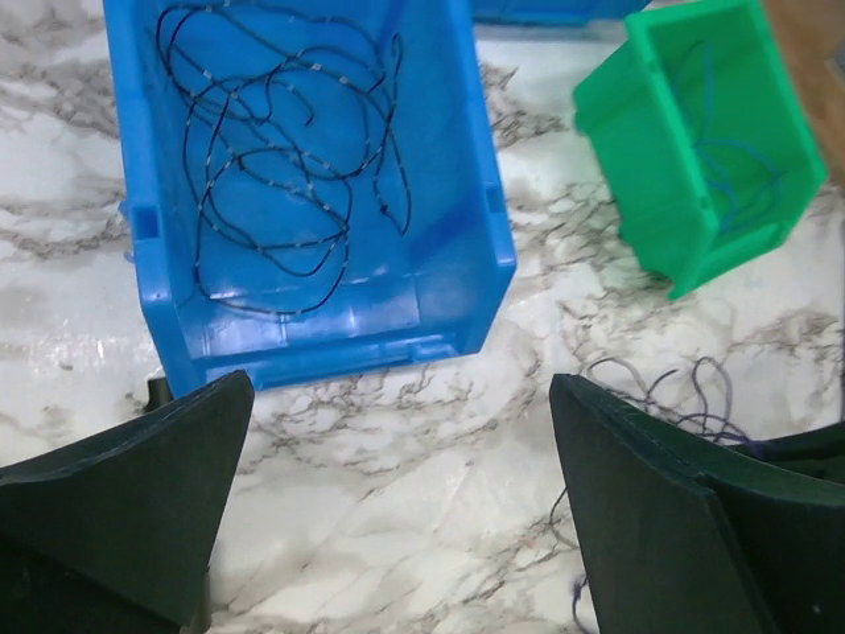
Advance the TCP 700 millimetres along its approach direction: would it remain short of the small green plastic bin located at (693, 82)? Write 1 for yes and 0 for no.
0
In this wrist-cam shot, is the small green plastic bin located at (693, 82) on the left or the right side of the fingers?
Right
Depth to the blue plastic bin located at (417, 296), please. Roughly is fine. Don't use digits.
Three hundred twenty-five millimetres
